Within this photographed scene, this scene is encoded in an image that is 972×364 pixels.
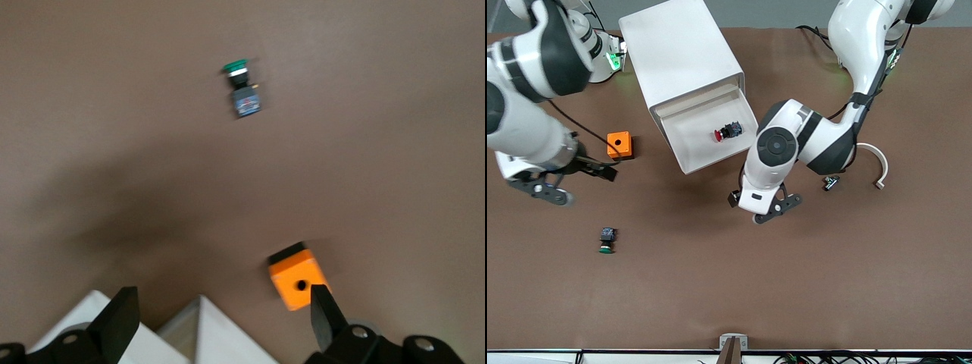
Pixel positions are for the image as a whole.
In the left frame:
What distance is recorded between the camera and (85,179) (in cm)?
48.1

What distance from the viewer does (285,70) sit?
454 millimetres

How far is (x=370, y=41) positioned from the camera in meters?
0.45

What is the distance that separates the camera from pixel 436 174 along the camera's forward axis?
0.51 meters

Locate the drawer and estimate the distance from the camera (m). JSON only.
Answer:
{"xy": [203, 334], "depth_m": 0.451}

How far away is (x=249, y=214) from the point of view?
0.51 m

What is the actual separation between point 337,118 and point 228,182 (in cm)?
20.9

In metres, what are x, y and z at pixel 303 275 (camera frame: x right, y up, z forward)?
(0.096, -0.152, 0.481)

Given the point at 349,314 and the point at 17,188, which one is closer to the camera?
the point at 17,188

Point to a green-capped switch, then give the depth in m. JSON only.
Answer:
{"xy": [242, 87], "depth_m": 0.437}

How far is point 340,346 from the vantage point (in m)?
0.10

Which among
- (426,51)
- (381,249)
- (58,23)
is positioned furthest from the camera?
(381,249)

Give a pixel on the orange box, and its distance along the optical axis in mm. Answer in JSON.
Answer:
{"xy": [297, 281], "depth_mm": 491}

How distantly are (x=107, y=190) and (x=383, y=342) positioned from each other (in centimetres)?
47.5

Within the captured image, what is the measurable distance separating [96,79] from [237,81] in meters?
0.21

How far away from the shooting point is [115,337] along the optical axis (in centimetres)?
12.4

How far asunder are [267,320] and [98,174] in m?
0.41

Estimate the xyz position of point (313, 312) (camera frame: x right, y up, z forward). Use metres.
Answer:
(0.034, -0.064, 0.144)

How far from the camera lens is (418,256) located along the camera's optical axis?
0.56 m

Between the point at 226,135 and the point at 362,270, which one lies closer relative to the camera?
the point at 226,135
